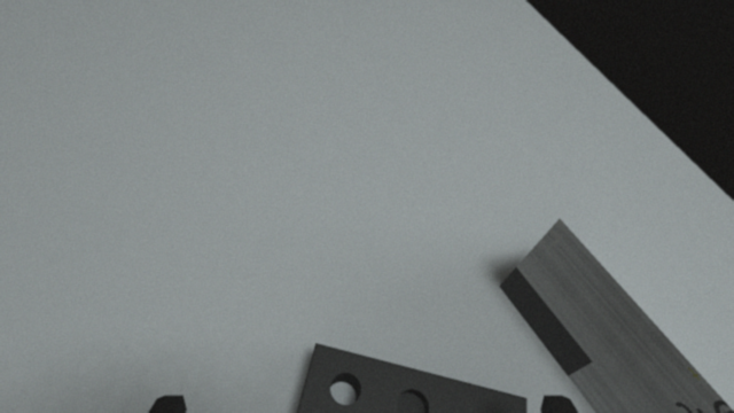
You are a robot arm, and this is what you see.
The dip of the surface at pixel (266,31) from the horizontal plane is 0°.
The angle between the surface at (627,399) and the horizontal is 90°.
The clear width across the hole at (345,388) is 1.0 centimetres.
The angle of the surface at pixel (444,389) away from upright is 90°.
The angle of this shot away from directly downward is 38°.
